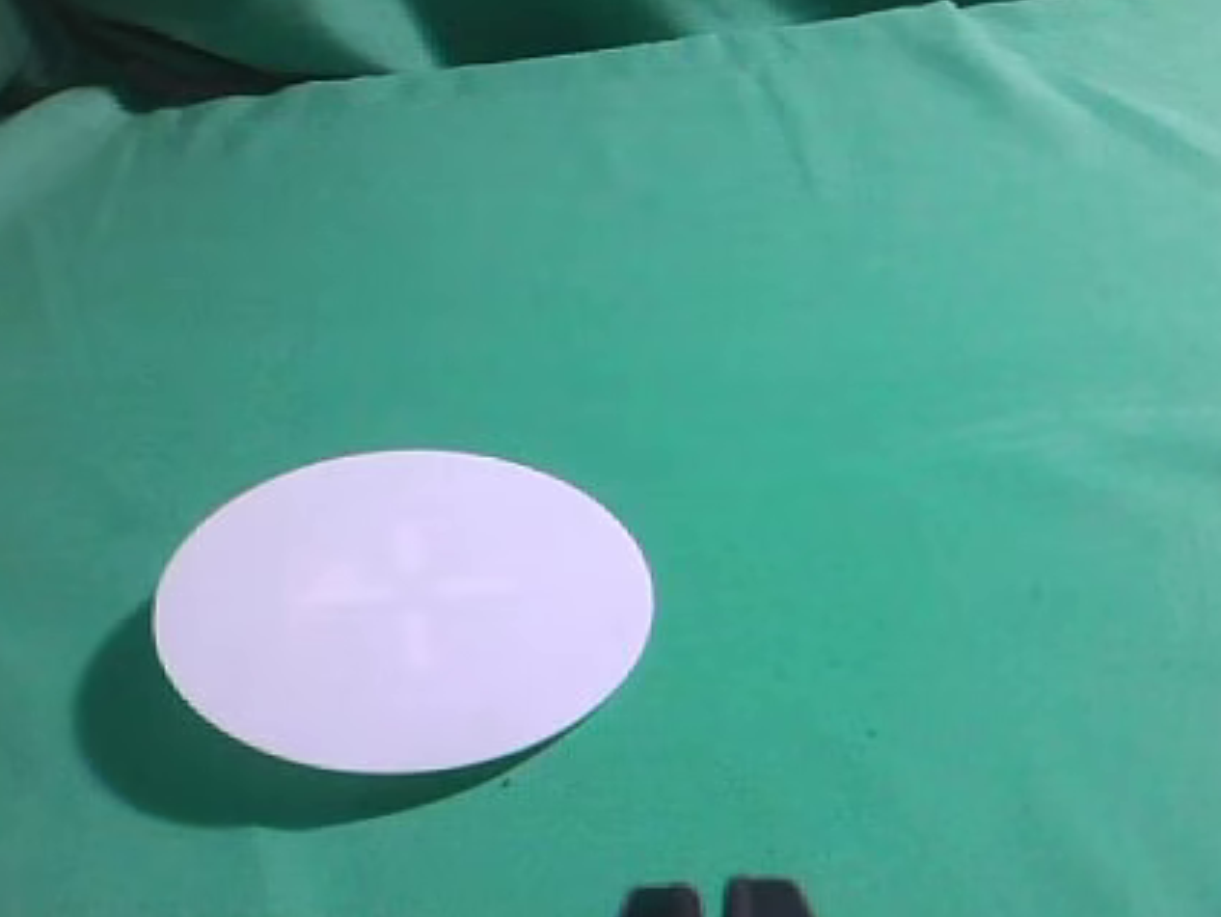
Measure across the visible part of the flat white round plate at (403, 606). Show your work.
Actual span ~ 11.7 cm
Opposite edges: (154, 611), (652, 611)
Span in pixels = 652 - 154 = 498 px
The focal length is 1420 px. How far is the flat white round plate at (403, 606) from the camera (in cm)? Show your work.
Distance = focal length * actual span / span in pixels = 1420 * 11.7 / 498 = 33.4 cm
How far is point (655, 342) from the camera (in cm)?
45.1
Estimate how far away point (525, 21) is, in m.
0.681
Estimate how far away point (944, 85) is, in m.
0.603
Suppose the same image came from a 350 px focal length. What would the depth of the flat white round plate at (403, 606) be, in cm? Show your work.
Distance = focal length * actual span / span in pixels = 350 * 11.7 / 498 = 8.2 cm
